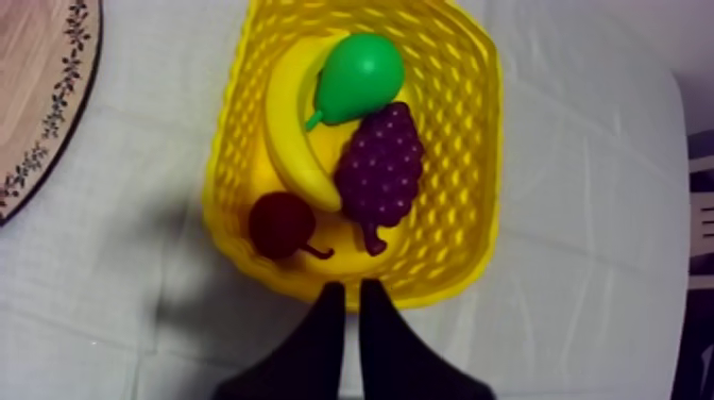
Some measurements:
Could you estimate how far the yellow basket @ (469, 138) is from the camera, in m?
0.296 metres

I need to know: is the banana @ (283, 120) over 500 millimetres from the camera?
No

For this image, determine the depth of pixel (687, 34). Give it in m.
0.474 metres

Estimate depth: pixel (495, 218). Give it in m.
0.253 metres

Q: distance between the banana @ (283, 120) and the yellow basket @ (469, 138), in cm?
13.5 centimetres

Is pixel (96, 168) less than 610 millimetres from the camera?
Yes

